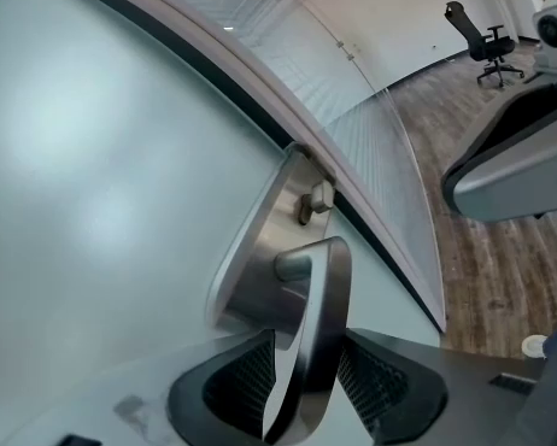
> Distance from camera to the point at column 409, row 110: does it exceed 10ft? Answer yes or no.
No.
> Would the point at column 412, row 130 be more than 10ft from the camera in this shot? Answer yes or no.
No.
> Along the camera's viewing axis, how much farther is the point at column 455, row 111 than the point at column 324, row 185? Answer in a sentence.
It's 3.6ft farther away.
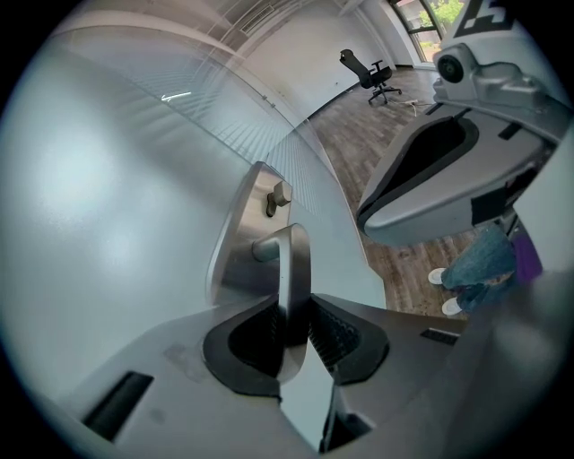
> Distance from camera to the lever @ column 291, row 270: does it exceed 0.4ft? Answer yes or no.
No.
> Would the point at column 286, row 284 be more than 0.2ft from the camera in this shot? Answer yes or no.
Yes.
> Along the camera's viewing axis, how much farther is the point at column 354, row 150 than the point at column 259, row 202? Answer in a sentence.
It's 4.5ft farther away.
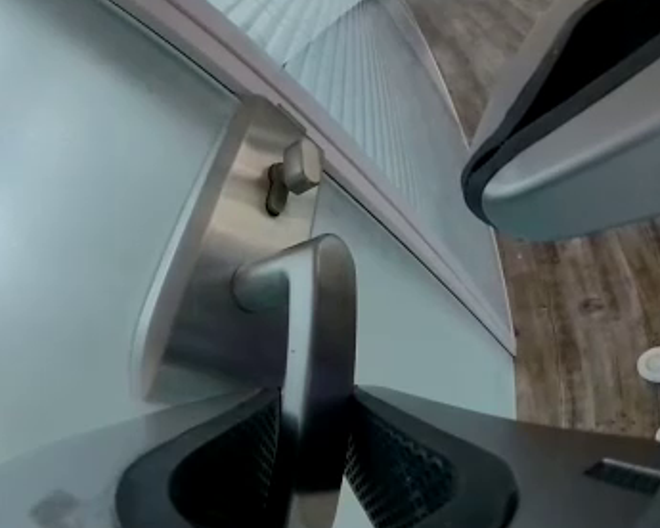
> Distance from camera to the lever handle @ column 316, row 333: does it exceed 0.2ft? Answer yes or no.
Yes.
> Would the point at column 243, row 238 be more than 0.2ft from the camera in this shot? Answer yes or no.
Yes.
